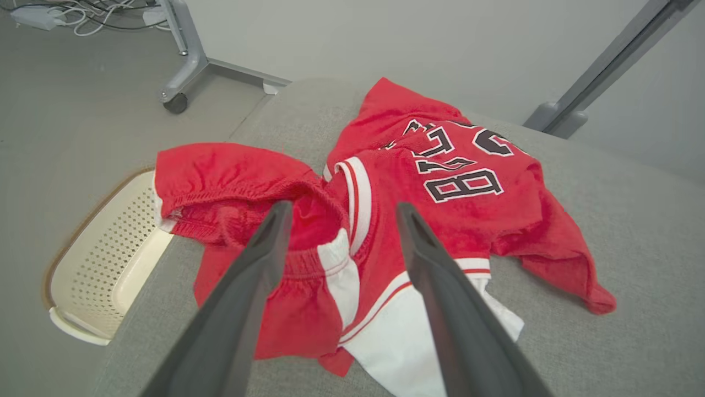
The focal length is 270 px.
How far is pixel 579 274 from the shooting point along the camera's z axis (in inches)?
8.30

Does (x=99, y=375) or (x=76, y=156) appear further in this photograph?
(x=76, y=156)

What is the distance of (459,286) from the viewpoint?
0.068 metres

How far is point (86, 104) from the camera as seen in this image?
2.635 ft

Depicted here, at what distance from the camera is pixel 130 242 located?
0.559m

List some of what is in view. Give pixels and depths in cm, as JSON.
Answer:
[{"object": "cream perforated basket", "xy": [93, 265], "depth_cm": 49.2}, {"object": "wheeled stand leg", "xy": [186, 69], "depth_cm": 80.9}]

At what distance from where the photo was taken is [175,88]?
2.556 feet

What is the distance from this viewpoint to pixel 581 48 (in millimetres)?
502

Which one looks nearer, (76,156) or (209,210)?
(209,210)

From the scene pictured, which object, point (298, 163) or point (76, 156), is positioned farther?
point (76, 156)

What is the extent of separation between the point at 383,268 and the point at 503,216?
0.389 feet

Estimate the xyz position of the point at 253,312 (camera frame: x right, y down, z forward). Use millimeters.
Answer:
(-25, 31, 68)

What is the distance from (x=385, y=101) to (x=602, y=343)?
0.316 metres

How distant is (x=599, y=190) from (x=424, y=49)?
44.7cm

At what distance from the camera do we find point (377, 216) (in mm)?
211

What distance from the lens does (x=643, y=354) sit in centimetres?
22.0

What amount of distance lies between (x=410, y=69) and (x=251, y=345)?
2.283ft

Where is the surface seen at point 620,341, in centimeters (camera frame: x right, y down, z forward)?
(23.8, 13.4, 22.4)
